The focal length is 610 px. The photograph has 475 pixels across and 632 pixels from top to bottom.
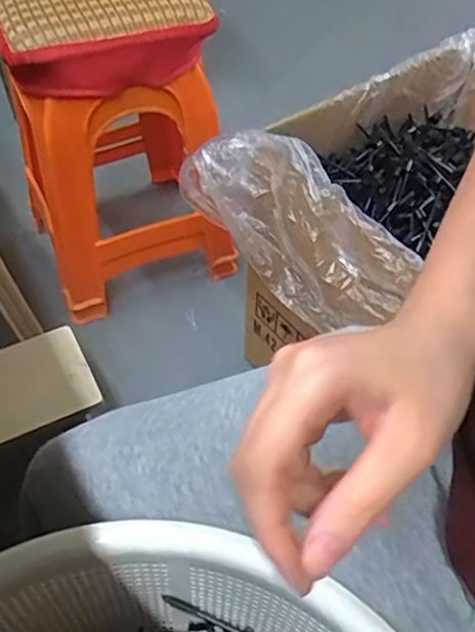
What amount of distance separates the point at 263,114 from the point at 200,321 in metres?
0.450

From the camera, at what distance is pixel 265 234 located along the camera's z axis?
0.772 meters

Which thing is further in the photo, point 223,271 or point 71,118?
point 223,271

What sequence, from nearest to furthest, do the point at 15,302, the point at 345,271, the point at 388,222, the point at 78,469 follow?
the point at 78,469, the point at 345,271, the point at 388,222, the point at 15,302

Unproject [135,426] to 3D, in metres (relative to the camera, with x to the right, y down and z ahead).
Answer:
(-0.069, 0.075, 0.415)

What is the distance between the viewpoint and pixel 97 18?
82.9cm

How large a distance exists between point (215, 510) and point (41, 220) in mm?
1081

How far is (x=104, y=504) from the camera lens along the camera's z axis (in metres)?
0.403

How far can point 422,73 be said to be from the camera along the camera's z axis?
0.887m

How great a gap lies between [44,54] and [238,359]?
627 mm

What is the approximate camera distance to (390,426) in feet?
0.737

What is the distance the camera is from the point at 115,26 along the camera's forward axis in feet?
2.657

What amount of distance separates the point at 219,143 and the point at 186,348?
1.631 feet

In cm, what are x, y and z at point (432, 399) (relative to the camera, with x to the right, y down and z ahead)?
(7.3, 3.1, 23.0)

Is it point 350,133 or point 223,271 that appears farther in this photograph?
point 223,271

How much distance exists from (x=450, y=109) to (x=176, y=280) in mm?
573

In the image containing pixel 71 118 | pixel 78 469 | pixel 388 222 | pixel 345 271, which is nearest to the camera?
pixel 78 469

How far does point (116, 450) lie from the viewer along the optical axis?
0.412m

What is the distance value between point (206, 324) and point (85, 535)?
0.807 m

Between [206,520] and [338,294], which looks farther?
[338,294]

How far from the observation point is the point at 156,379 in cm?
113.6

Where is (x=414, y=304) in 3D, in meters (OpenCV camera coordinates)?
(0.080, -0.005, 0.277)

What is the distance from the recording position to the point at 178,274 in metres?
1.190
